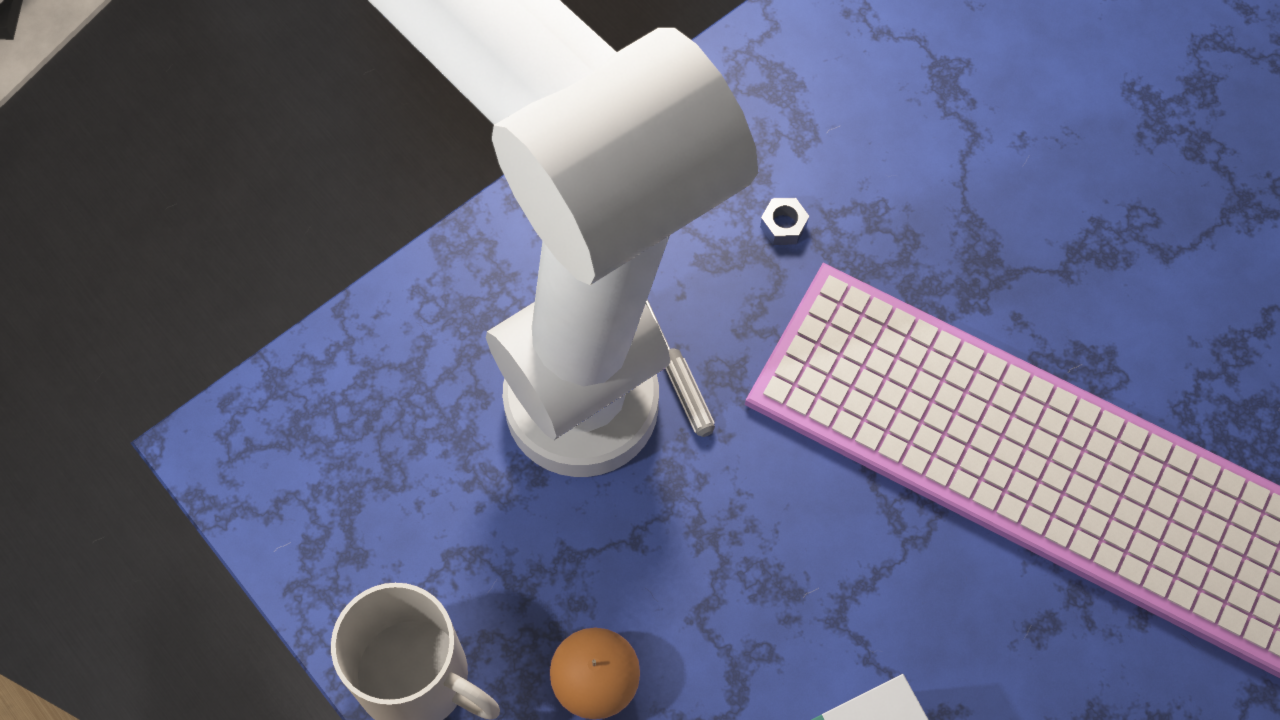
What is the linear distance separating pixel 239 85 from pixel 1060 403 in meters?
1.394

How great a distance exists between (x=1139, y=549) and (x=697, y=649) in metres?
0.325

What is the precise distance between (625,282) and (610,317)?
0.065 m

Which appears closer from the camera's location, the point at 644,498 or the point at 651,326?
the point at 651,326

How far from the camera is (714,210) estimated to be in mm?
1297

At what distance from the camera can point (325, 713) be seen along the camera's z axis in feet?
6.290

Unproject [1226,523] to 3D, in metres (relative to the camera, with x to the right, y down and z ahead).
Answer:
(0.424, 0.118, 1.185)

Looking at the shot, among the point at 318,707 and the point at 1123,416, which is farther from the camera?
the point at 318,707

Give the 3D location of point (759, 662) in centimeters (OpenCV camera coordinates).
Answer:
(8.5, 21.4, 116.1)

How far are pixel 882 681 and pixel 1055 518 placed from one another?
17.3 centimetres

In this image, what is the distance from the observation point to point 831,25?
1.364m

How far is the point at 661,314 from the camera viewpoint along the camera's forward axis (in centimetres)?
126.3

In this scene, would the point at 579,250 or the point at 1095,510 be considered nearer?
the point at 579,250

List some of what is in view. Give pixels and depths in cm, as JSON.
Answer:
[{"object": "screwdriver", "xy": [687, 390], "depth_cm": 122.3}, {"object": "mug", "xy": [404, 657], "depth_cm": 115.7}]

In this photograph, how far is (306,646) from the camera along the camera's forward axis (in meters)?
1.163

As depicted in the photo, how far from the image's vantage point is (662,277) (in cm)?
127.5

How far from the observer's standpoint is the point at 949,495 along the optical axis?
3.919 feet

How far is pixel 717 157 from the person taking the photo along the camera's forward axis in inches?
29.96
